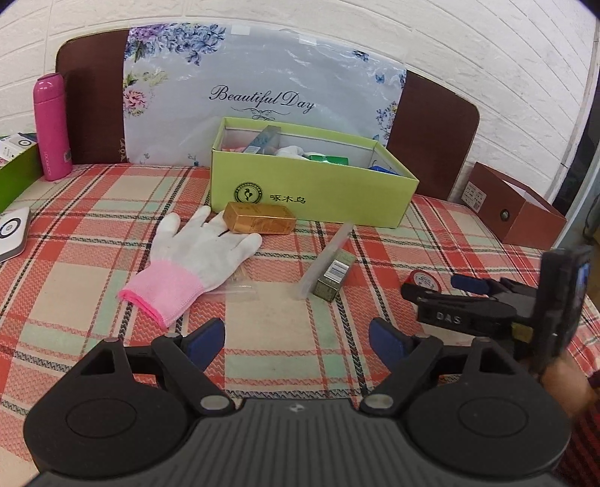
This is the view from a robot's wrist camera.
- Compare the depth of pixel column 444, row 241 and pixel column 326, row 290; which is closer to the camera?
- Pixel column 326, row 290.
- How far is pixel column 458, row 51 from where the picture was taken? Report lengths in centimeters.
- ~37.7 cm.
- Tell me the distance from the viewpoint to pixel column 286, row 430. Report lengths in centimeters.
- ~5.0 cm.
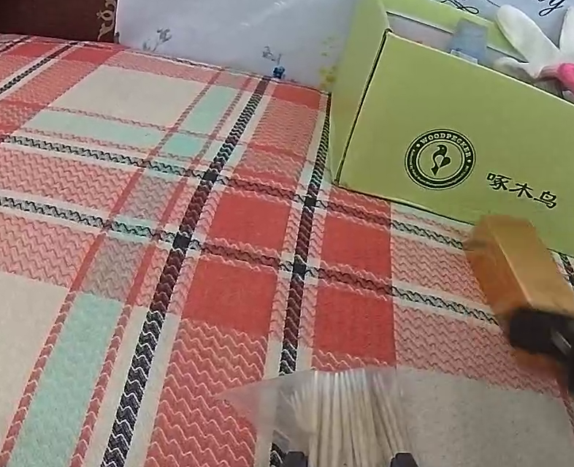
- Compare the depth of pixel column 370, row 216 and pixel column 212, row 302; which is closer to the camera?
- Pixel column 212, row 302.
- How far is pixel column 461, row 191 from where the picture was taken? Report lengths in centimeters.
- ~27.9 cm.
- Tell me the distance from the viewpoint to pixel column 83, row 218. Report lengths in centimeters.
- ~22.3 cm.
